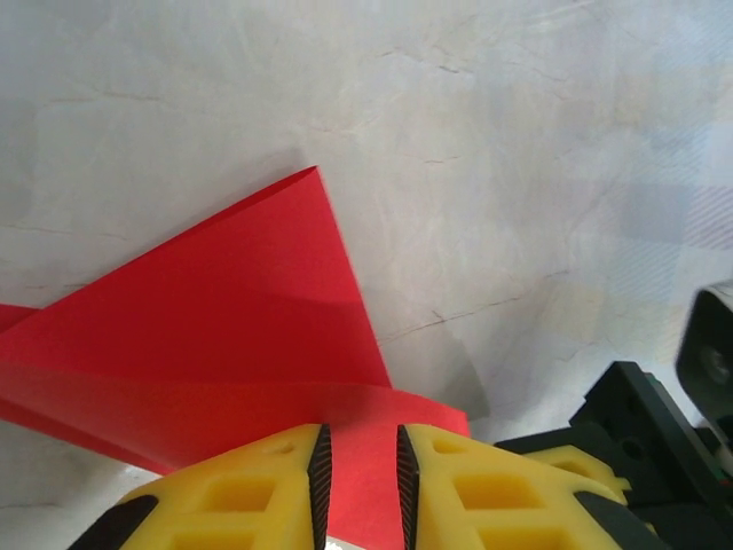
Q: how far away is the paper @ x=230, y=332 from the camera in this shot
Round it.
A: Roughly 4 inches.
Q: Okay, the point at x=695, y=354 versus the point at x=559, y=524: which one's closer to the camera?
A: The point at x=559, y=524.
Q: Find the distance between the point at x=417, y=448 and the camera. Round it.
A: Roughly 3 inches.
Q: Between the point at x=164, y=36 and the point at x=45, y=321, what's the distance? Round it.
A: Roughly 2 inches.
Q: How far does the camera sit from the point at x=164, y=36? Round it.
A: Roughly 3 inches.
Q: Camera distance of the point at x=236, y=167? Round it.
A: Roughly 4 inches.
